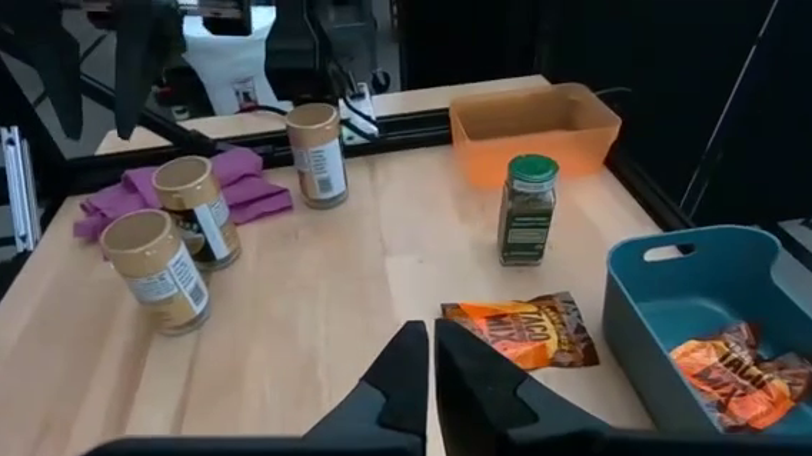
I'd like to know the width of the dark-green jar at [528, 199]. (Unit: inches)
1.8 in.

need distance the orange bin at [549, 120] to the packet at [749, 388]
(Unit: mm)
434 mm.

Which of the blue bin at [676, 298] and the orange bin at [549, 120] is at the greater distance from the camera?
The orange bin.

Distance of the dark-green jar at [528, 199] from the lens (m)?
0.416 m.

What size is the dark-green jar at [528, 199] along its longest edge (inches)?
4.4 in.

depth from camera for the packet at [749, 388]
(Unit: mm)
339 mm.

